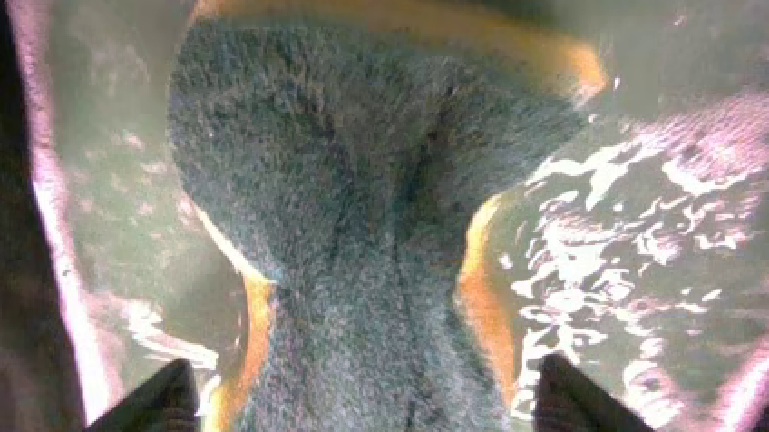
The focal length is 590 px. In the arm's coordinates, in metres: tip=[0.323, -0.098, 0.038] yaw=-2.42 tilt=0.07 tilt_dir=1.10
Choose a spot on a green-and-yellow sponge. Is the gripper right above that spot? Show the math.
Green-and-yellow sponge: pixel (350, 216)
Going straight down, the gripper lands at: (369, 377)
Gap right in the image ≈ -0.003 m
Gap up in the image ≈ 0.027 m
Image right, in the arm's axes = (cos(yaw), sin(yaw)) = (cos(-2.42), sin(-2.42)) = (-0.751, -0.661)
Image up, in the arm's axes = (-sin(yaw), cos(yaw)) = (0.661, -0.751)
Move = gap right × image right + gap up × image up = -0.003 × (-0.751, -0.661) + 0.027 × (0.661, -0.751) = (0.020, -0.018) m
Target = tip + move = (0.323, -0.098) + (0.020, -0.018) = (0.343, -0.116) m
Distance to move = √(0.020² + (-0.018)²) = 0.027 m
Lined up (within 0.02 m)? 0.027 ≥ 0.02, so no
